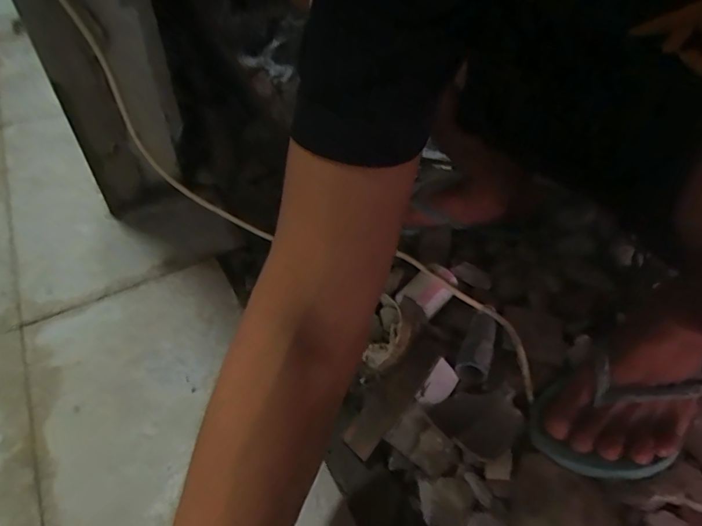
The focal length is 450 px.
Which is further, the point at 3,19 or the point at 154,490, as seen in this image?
the point at 3,19

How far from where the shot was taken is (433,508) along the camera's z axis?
0.405 metres

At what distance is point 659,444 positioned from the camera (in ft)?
1.256

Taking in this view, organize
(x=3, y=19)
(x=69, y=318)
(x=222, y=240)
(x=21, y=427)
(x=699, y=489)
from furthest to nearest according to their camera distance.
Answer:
1. (x=3, y=19)
2. (x=222, y=240)
3. (x=69, y=318)
4. (x=21, y=427)
5. (x=699, y=489)

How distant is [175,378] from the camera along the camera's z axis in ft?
1.548

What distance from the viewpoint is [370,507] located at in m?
0.406

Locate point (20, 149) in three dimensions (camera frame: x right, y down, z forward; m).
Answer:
(-0.517, -0.178, 0.710)

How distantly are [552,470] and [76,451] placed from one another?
1.380 feet

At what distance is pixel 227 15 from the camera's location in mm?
1017

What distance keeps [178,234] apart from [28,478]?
0.316 m

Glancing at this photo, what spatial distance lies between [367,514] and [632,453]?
232 millimetres

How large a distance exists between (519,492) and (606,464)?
0.250ft

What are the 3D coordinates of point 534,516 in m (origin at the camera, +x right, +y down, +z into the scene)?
(0.149, 0.206, 0.368)

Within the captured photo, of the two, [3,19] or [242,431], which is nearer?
[242,431]

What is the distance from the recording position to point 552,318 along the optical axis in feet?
1.700

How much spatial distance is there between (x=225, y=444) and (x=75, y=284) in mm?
420

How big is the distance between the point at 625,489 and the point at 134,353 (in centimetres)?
48.5

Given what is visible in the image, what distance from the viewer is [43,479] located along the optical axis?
0.398 meters

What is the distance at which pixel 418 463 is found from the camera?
433 mm

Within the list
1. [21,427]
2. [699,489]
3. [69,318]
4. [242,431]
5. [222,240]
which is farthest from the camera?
[222,240]

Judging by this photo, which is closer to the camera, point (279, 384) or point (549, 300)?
point (279, 384)

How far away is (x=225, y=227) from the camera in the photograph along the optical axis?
62.5 cm

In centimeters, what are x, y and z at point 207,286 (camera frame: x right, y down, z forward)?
(-17.7, 2.9, 55.7)
